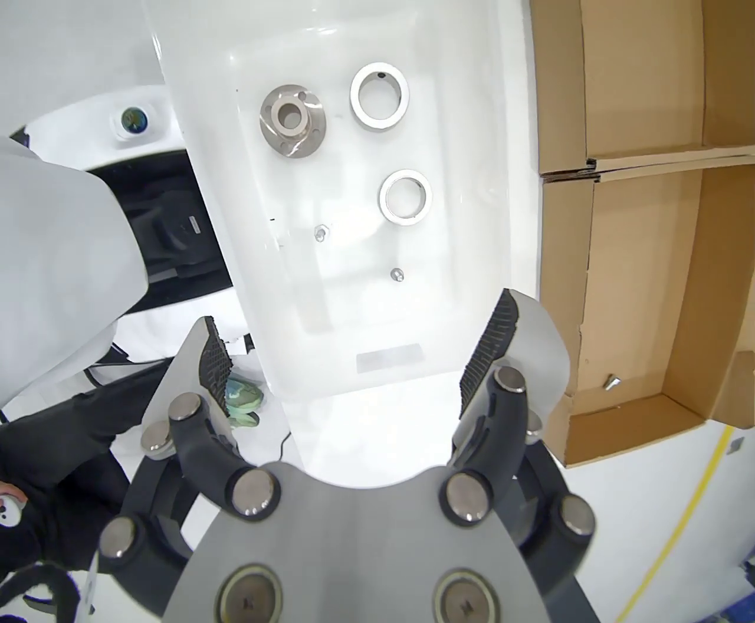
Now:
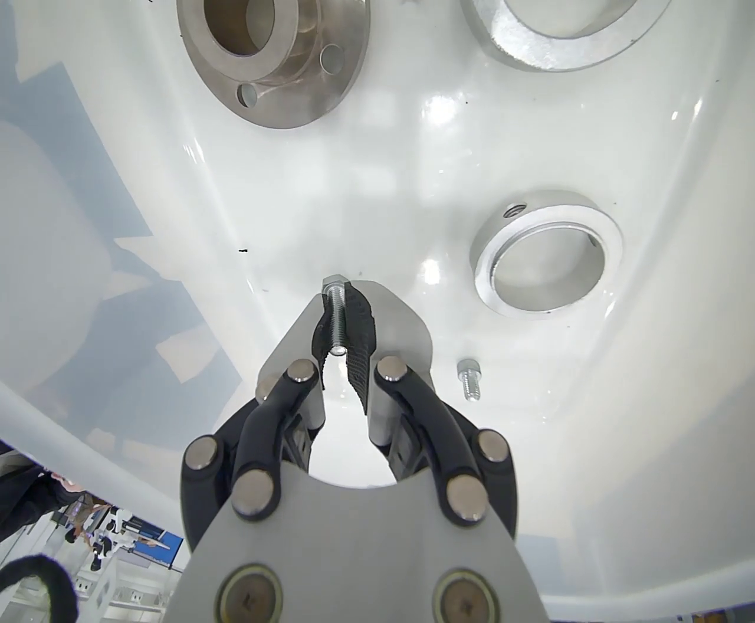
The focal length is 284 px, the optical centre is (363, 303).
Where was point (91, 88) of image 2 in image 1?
[208, 147]
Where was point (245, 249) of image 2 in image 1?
[273, 218]
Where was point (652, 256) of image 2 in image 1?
[449, 191]
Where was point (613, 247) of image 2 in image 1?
[425, 183]
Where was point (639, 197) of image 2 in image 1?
[431, 168]
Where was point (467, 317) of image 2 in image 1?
[386, 240]
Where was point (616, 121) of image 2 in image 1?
[411, 144]
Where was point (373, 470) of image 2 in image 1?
[360, 420]
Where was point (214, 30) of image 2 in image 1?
[280, 121]
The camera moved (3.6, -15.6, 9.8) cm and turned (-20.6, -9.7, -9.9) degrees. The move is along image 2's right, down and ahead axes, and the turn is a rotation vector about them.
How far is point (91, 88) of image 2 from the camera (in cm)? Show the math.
Same point in image 1: (208, 147)
Lens distortion: too large to triangulate
Estimated depth ≈ 9.7 cm
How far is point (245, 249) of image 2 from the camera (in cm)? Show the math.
Same point in image 1: (273, 218)
Lens distortion: small
With the camera's turn undone = (273, 218) rotated by (20.6, 9.7, 9.9) degrees = (339, 80)
Shift in y = 80 - 249 = -169 px
Pixels from centre = 80 - 303 = -223 px
Depth = (focal length · move down - pixels from centre · move ahead) / shift = (284 · (-15.6) - (-223) · 9.8) / (-169) = (-4430.4 - (-2185.4)) / (-169) = -2245 / (-169) = 13.3 cm
